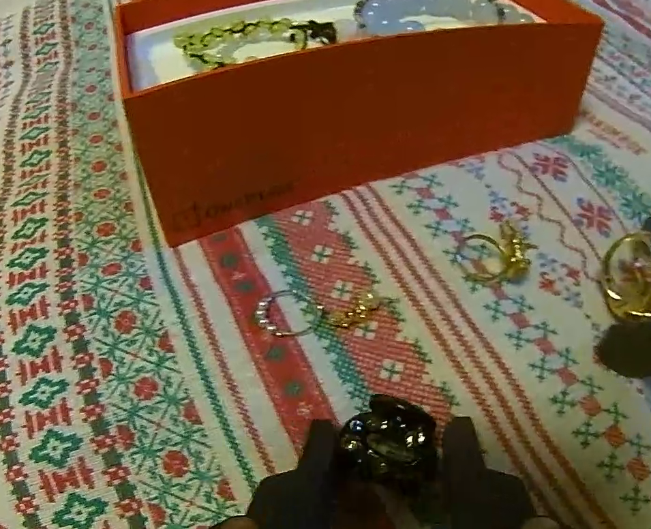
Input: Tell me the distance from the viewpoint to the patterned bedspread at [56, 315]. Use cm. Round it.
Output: It's about 14cm away.
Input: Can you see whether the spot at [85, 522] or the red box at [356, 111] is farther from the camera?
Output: The red box at [356, 111] is further.
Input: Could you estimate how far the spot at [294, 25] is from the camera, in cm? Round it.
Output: The camera is 18cm from the spot at [294, 25].
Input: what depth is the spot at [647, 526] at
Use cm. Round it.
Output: 9cm or so.
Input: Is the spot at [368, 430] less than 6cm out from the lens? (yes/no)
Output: no
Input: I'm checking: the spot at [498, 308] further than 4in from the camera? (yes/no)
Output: yes
